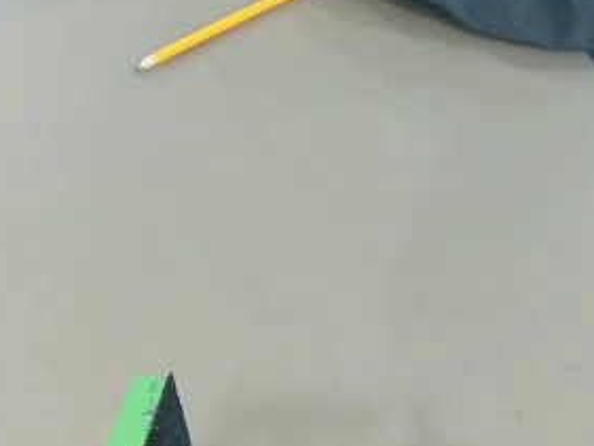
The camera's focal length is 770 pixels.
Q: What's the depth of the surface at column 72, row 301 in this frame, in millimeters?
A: The surface at column 72, row 301 sits about 453 mm away.
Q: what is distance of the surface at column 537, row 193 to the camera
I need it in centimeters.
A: About 48.5 cm.
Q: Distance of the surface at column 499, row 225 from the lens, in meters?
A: 0.478 m from the camera.
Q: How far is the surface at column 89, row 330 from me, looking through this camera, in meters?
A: I'd say 0.448 m.
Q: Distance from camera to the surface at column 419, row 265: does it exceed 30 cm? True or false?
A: True
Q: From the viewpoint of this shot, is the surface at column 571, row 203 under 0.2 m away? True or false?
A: False
